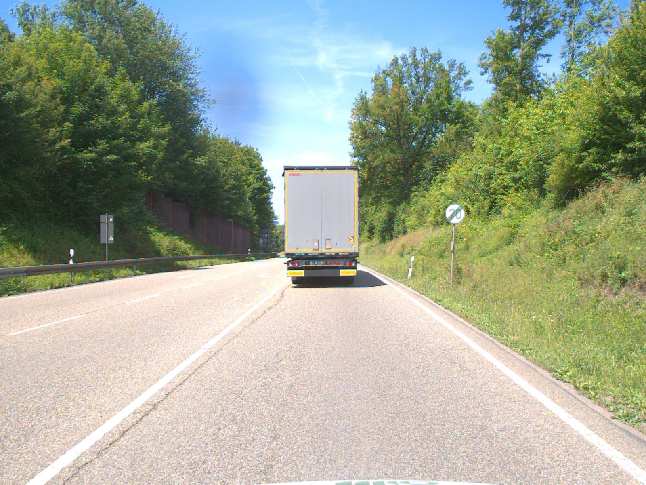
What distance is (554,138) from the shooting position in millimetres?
19641

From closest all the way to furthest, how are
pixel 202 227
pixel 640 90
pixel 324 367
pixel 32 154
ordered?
1. pixel 324 367
2. pixel 640 90
3. pixel 32 154
4. pixel 202 227

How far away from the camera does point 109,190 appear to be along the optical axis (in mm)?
36260

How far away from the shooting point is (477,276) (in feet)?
61.7

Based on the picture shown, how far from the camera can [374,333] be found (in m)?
11.1

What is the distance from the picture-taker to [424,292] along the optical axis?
1934cm

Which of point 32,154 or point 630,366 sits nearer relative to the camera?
point 630,366

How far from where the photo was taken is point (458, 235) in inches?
1106

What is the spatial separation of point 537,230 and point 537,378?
10842mm

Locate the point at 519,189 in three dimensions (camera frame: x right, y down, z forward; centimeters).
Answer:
(727, -186, 2382)

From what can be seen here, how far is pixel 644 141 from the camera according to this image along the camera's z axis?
49.3ft

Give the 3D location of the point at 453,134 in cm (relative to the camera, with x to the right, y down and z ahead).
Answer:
(1154, -912, 5732)

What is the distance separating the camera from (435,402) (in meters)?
6.33

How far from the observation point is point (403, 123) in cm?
6448

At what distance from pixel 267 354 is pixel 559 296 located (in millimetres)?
6291

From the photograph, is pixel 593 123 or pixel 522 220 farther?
pixel 522 220

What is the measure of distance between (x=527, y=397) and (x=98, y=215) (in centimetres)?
3376

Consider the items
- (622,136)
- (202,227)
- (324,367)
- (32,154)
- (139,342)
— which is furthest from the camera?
(202,227)

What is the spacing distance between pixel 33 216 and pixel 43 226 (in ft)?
2.31

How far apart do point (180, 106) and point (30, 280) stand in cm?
4174

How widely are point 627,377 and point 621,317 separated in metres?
2.88

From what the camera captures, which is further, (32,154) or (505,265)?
(32,154)

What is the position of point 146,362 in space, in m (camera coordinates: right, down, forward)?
(-2.32, 1.50, 8.70)
